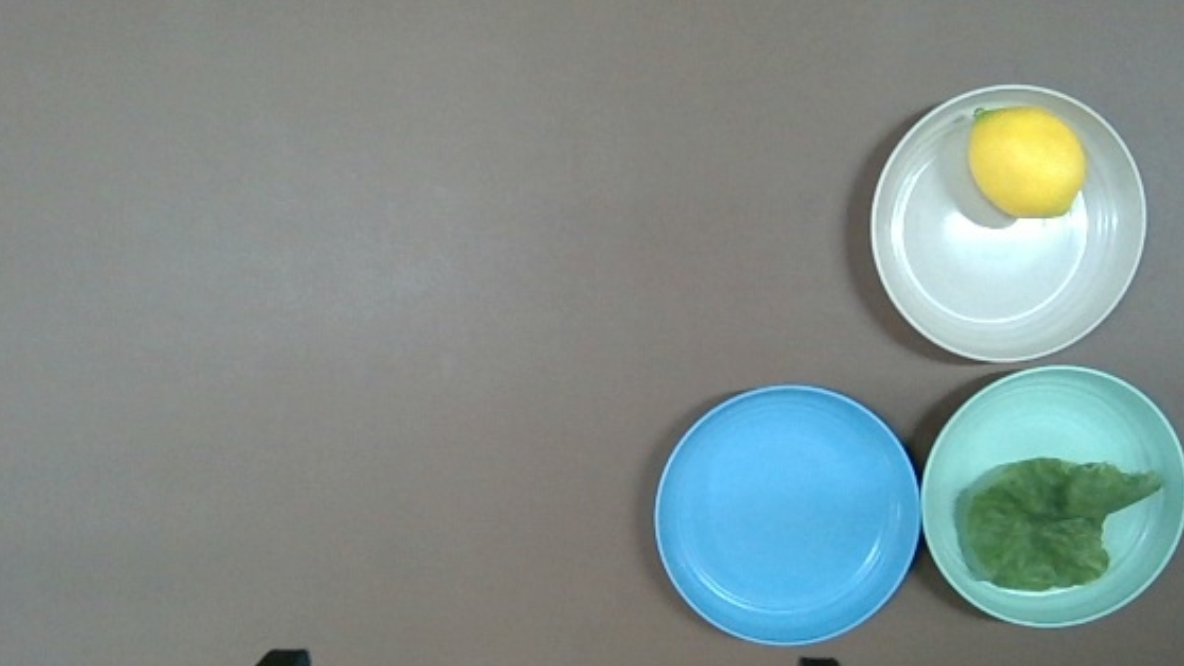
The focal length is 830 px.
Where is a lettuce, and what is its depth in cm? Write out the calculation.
Location: (1049, 522)
Endpoints: (1057, 459), (1057, 590)
Size in the image = 590 - 459 = 131 px
Real size ~ 10.0 cm
Distance from the camera = focal length * real size / size in the image = 830 * 10.0 / 131 = 63.4 cm
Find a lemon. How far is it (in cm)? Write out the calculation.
Location: (1028, 160)
Endpoints: (1028, 104), (1028, 217)
Size in the image = 217 - 104 = 113 px
Real size ~ 7.8 cm
Distance from the camera = focal length * real size / size in the image = 830 * 7.8 / 113 = 57.3 cm
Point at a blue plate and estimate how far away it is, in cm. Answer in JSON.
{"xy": [790, 514], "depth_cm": 63.0}
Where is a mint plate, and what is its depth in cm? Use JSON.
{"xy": [1161, 482], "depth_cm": 61.0}
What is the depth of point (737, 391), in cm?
62.8
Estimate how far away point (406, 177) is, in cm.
62.0
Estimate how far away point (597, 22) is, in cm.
60.8
